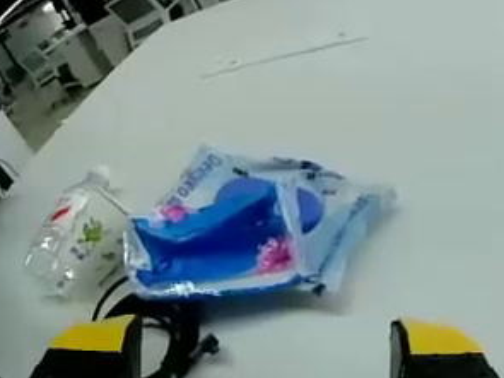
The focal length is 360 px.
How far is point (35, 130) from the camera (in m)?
3.916
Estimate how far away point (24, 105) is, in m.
4.551
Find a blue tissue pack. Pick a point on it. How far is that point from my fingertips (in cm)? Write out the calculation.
Where the fingertips would meet: at (292, 310), depth ≈ 12.8 cm
Blue tissue pack: at (248, 226), depth ≈ 26.4 cm
Forward = object depth − fingertip depth = 26.4 − 12.8 = 13.6 cm
Right of the fingertips ≈ -2.1 cm
Down from the fingertips ≈ -0.9 cm
Straight-line distance = √(forward² + right² + down²) = √(13.6² + (-2.1)² + (-0.9)²) = 13.8 cm
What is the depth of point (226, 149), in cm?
43.2
